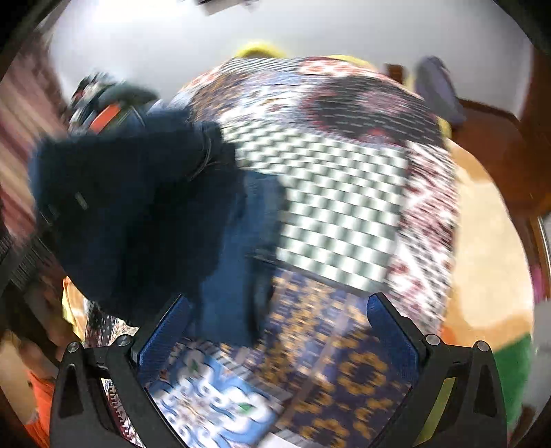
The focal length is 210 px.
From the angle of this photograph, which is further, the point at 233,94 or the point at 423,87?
the point at 423,87

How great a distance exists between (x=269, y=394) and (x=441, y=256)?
8.55 inches

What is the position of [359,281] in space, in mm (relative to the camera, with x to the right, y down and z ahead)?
(81, 49, 197)

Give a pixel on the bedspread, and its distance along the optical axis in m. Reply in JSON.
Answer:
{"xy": [341, 193], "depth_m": 0.241}

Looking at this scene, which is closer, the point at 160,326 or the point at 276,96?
the point at 160,326

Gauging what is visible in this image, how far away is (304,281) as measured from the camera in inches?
8.53

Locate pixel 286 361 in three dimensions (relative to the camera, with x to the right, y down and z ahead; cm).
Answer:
(0.7, 12.5, 17.7)

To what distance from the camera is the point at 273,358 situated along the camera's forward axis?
0.181m

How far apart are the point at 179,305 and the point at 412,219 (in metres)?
0.226

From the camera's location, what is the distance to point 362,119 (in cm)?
28.8

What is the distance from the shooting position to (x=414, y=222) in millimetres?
193

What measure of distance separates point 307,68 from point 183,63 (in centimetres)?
120.9

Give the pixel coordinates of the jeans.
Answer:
(131, 207)

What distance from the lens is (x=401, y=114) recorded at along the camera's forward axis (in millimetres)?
269

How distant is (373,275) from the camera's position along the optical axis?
0.633ft

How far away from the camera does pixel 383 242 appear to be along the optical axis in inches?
7.85

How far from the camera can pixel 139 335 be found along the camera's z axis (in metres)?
0.064

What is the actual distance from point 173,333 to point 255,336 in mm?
130

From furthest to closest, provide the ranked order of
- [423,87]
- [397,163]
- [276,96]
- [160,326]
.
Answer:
[423,87]
[276,96]
[397,163]
[160,326]
